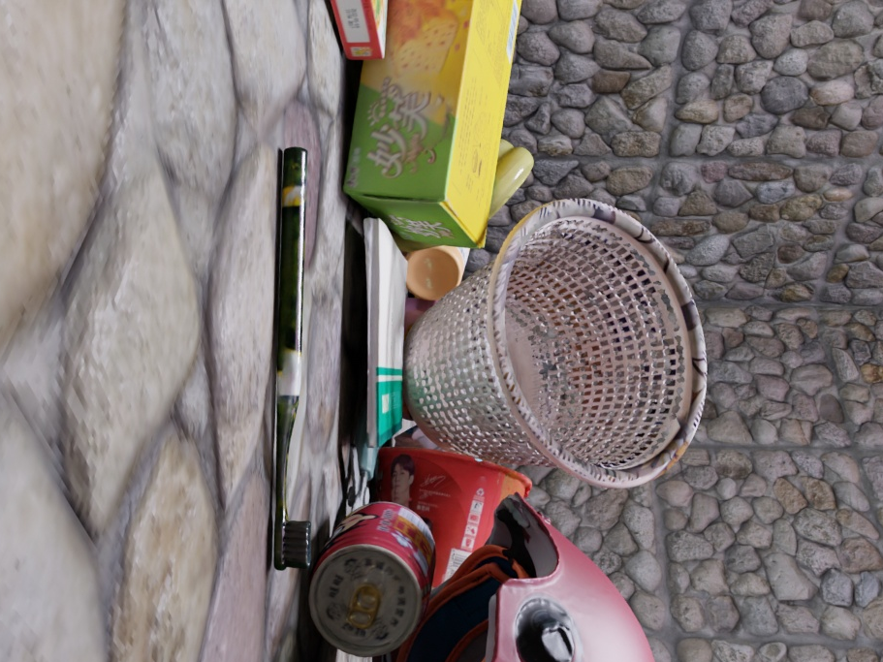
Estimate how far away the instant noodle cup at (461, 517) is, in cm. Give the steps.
Edge pixels: (432, 582), (531, 485)
Actual size parallel to the image plane ≈ 11.9 cm
Size in pixels = √((531 - 432)² + (582 - 485)²) = 139 px
Focal length ≈ 890 px
Distance = focal length × actual size / size in pixels = 890 × 11.9 / 139 = 76.2 cm
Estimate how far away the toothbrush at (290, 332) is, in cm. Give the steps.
Edge pixels: (290, 148), (290, 566)
Actual size parallel to the image plane ≈ 18.3 cm
Size in pixels = 566 - 148 = 418 px
Distance = focal length × actual size / size in pixels = 890 × 18.3 / 418 = 39.0 cm
